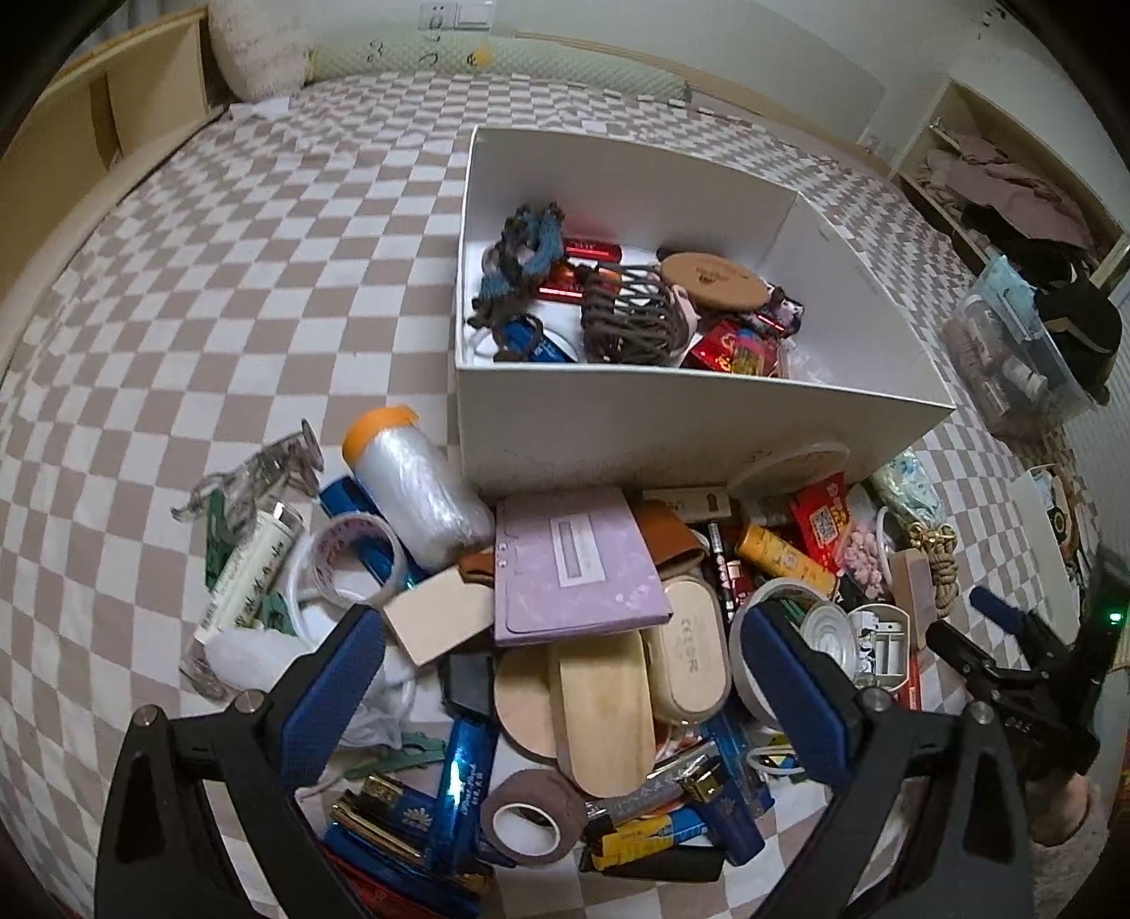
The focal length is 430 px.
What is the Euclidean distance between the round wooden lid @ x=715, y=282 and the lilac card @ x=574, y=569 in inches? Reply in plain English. From the round wooden lid @ x=715, y=282 to the lilac card @ x=574, y=569 it is 11.1 inches.
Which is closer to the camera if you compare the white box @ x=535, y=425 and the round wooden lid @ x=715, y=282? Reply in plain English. From the camera's viewpoint, the closer of the white box @ x=535, y=425 and the round wooden lid @ x=715, y=282 is the white box.
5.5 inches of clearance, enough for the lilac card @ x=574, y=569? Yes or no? yes
